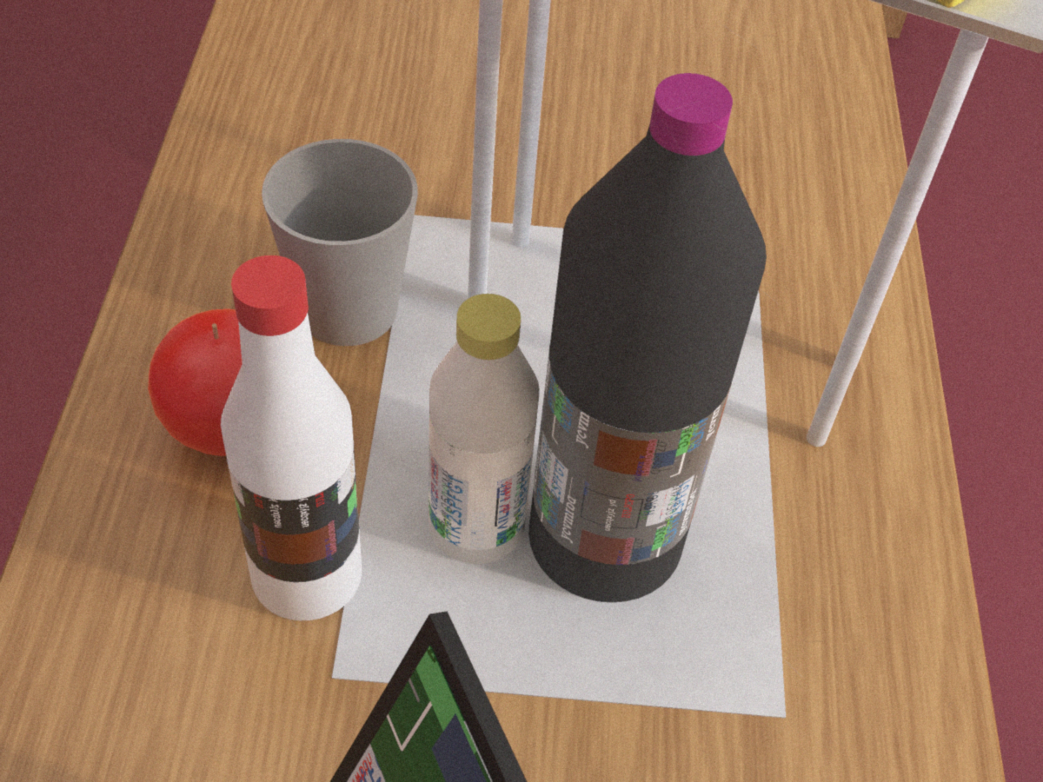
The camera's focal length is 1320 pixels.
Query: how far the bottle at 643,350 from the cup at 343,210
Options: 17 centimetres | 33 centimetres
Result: 33 centimetres
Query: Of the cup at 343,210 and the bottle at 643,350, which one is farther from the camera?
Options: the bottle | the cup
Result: the cup
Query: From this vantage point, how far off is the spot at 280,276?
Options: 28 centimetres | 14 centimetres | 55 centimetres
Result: 55 centimetres
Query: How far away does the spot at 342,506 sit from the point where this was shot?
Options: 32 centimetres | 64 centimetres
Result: 64 centimetres
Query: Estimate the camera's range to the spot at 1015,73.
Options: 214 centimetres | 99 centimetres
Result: 214 centimetres
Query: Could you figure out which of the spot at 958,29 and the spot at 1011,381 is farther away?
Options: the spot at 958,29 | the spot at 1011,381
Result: the spot at 958,29
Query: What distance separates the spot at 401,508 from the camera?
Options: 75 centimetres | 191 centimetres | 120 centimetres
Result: 75 centimetres
